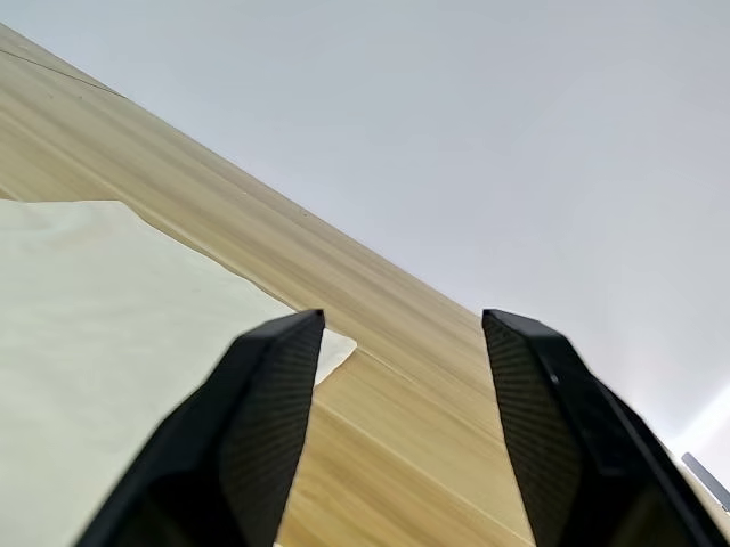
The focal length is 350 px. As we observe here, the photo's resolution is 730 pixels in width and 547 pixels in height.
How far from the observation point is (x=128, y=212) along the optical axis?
0.341m

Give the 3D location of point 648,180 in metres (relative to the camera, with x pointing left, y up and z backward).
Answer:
(-0.414, 0.169, -0.515)

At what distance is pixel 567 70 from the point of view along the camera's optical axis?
48.9cm

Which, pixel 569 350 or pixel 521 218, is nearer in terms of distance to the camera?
pixel 569 350

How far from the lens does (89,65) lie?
23.73 inches

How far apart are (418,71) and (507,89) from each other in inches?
5.28

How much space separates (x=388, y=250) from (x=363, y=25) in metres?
0.340

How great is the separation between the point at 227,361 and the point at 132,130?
0.630m

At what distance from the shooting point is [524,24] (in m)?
0.481

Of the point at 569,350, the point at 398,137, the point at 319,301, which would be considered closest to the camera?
the point at 569,350

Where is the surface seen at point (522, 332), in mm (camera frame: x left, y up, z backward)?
(-33, -8, -75)

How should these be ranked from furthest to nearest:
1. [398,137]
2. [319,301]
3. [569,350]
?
1. [398,137]
2. [319,301]
3. [569,350]

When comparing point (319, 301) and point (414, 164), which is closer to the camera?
point (319, 301)

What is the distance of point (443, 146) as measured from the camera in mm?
548

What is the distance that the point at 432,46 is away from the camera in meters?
0.509

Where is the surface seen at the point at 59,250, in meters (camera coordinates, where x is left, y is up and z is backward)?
(0.232, 0.033, -0.257)

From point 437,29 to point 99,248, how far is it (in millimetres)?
519

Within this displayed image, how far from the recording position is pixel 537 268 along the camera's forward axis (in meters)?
0.579

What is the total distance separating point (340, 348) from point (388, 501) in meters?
0.143

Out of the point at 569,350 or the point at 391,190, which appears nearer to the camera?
the point at 569,350

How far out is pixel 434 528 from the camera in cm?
22.3

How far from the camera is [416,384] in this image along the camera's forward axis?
1.151ft

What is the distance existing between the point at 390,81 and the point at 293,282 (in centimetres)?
35.9
